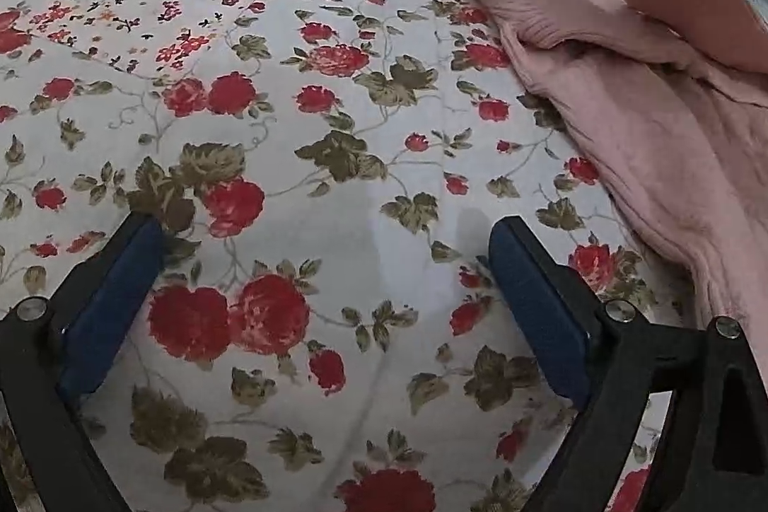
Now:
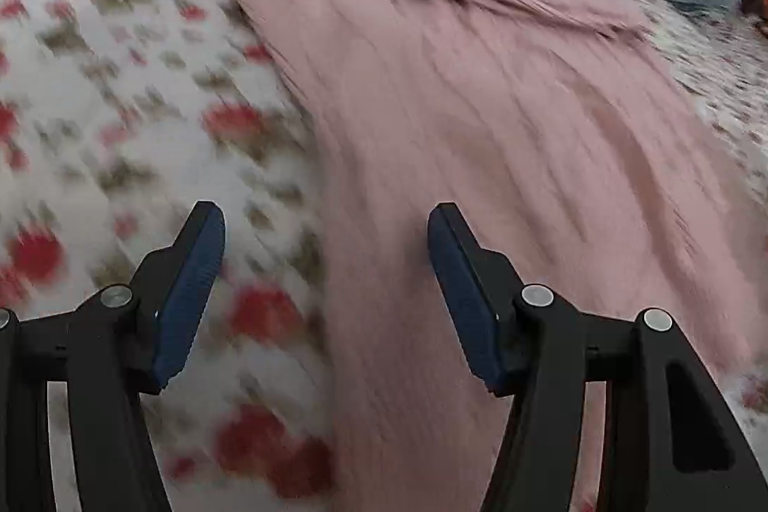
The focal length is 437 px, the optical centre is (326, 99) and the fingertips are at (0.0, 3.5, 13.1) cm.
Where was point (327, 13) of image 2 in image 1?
[640, 112]
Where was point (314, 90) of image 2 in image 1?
[684, 236]
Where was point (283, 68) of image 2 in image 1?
[624, 195]
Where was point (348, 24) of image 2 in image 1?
[665, 126]
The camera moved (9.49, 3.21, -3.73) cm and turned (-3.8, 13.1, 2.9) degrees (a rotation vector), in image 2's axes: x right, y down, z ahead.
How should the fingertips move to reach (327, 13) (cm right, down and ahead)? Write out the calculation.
Same point in image 1: (640, 112)
Lens distortion: too large to triangulate
Estimated depth ~ 21.4 cm
Right of the camera = (x - centre x) * depth / focal length = (327 - 326) * 21.4 / 437 = 0.0 cm
Down from the camera = (y - centre y) * depth / focal length = (13 - 99) * 21.4 / 437 = -4.2 cm
From the fingertips = (right, down, depth) - fingertips = (0.0, -4.2, 21.4) - (0.0, 3.5, 13.1) = (0.0, -7.7, 8.3) cm
Is that point where the fingertips would close? no
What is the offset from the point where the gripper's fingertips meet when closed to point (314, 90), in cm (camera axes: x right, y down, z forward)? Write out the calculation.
Same point in image 1: (684, 236)
Lens distortion: too large to triangulate
Estimated depth ~ 17.7 cm
Right of the camera = (x - centre x) * depth / focal length = (314 - 326) * 17.7 / 437 = -0.5 cm
Down from the camera = (y - centre y) * depth / focal length = (90 - 99) * 17.7 / 437 = -0.4 cm
From the fingertips = (right, down, depth) - fingertips = (-0.5, -0.4, 17.7) - (0.0, 3.5, 13.1) = (-0.5, -3.9, 4.6) cm
Is that point where the fingertips would close? no
